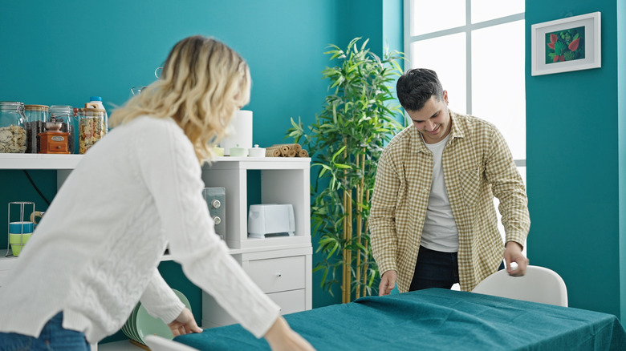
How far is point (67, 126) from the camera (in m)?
2.80
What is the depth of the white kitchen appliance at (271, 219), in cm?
335.4
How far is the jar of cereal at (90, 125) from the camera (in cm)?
281.1
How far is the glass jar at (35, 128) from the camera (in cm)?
271.9
